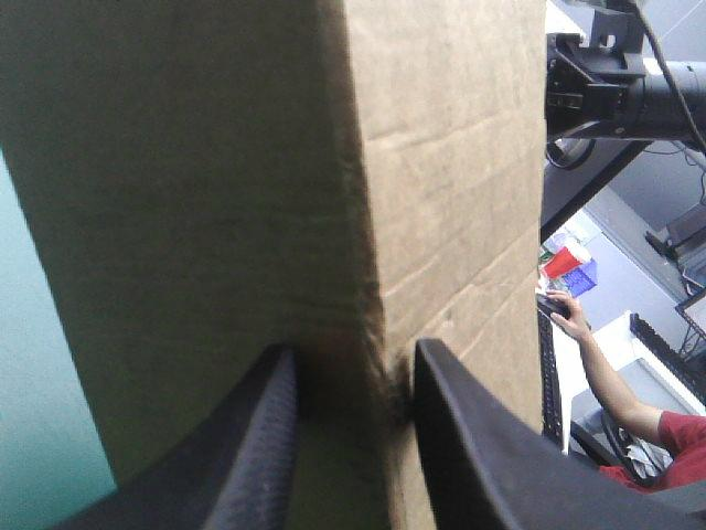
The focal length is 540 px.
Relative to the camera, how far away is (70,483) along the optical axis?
0.350m

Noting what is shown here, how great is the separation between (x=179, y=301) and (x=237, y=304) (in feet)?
0.061

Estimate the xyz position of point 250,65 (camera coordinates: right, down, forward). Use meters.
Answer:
(-0.018, -0.031, 0.099)

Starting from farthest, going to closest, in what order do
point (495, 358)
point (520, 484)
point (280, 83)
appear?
point (495, 358), point (280, 83), point (520, 484)

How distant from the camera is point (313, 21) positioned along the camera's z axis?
3.56 inches

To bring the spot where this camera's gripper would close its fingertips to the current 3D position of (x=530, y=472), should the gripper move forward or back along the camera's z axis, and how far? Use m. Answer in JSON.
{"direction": "back", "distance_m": 0.051}

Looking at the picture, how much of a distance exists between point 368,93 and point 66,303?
11.0 cm

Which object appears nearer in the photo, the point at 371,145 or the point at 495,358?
the point at 371,145

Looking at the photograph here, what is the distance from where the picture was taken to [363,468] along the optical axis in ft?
0.385

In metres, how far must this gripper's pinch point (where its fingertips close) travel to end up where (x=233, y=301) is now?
0.032

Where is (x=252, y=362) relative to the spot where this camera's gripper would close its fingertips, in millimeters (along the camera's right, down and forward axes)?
(-24, -3, 4)

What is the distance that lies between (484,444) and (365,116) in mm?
57

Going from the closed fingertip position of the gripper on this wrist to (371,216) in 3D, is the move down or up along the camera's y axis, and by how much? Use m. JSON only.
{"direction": "up", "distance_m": 0.035}

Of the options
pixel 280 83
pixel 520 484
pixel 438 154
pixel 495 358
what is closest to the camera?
pixel 520 484

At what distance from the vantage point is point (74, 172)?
0.441ft

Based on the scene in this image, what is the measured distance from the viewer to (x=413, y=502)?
12.6cm

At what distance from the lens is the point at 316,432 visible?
0.121 metres

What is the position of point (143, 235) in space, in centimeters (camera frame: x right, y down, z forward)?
(-4.8, -0.1, 12.9)

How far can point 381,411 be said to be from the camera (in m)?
0.111

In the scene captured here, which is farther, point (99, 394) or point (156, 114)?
point (99, 394)

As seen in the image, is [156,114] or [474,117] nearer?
[156,114]

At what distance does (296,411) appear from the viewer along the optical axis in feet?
0.366

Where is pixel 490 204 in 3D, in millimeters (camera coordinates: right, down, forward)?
(44, -10, 169)

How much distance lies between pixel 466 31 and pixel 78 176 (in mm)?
103

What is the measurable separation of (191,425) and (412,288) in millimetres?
71

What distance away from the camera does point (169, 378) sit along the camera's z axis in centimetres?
14.2

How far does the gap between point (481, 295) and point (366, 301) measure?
0.241ft
